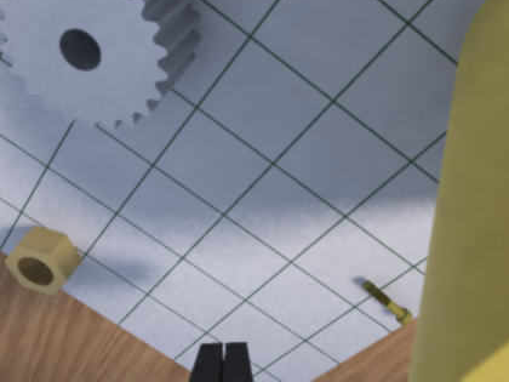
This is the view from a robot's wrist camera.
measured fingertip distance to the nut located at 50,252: 0.067 m
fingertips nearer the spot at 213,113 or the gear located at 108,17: The spot at 213,113
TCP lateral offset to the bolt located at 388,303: Right by 0.046 m
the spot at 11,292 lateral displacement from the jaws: Left by 0.083 m
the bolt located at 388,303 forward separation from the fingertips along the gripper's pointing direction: 0.017 m
